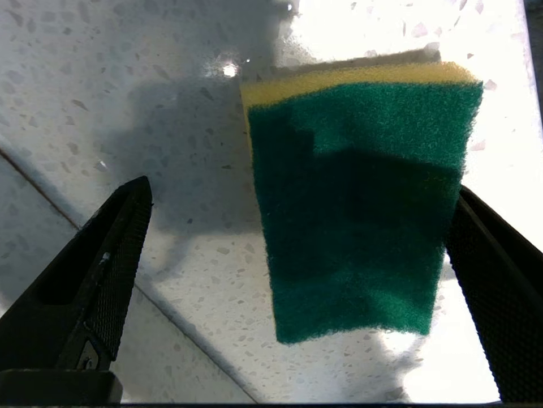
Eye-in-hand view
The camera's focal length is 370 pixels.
Can you estimate how far the green-and-yellow sponge at <358, 209> is from point <142, 51>? Tell me briefly.
Answer: Straight line: 76 millimeters.
Give an estimate of the distance between point <500, 107> and point <256, 138>. Tell me briefly.
Answer: About 75 millimeters, straight-line.
Say which is more distant from the camera: point <462, 353> or point <500, 107>. Answer in a sentence.
Answer: Point <462, 353> is farther.
